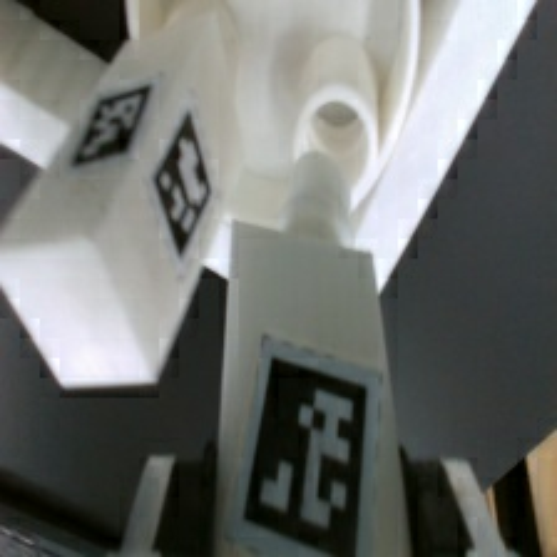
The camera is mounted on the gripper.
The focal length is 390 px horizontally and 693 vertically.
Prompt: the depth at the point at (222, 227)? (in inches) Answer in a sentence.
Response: From the viewpoint of this photo, the point at (222, 227) is 7.1 in away.

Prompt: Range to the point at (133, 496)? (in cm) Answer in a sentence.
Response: Measured from the camera, the point at (133, 496) is 39.1 cm away.

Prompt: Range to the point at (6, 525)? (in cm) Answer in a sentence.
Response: The point at (6, 525) lies at roughly 41.5 cm from the camera.

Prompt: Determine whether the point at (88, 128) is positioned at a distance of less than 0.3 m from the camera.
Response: yep

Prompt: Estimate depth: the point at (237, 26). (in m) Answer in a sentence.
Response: From the viewpoint of this photo, the point at (237, 26) is 0.160 m away.

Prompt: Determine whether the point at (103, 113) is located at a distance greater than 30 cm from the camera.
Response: nope

